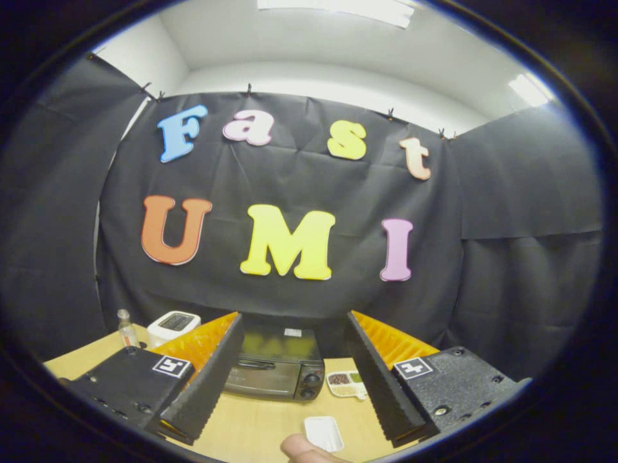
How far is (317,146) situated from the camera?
84.7 centimetres

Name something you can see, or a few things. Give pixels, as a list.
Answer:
- person (302, 449)
- small white tray (324, 432)
- table (261, 427)

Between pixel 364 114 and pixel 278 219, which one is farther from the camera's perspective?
pixel 364 114

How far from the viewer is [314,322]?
2.347 feet

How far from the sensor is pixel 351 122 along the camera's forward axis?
907 millimetres

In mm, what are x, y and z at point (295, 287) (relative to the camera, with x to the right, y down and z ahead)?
(-49, 235, 730)

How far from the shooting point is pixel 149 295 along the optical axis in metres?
0.598

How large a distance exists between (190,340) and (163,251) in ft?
2.421

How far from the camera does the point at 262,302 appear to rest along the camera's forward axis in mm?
697

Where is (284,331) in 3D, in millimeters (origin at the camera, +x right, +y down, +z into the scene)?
(-68, 327, 524)

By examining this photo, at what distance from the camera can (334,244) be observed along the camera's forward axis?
789mm

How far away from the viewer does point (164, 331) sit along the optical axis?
1.301ft

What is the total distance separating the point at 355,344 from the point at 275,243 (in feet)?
2.159

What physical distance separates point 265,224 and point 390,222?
51.0 cm

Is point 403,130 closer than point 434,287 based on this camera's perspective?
No

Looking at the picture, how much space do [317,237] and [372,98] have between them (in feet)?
3.661

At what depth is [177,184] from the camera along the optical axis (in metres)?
0.698

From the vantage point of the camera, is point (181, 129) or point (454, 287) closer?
point (181, 129)
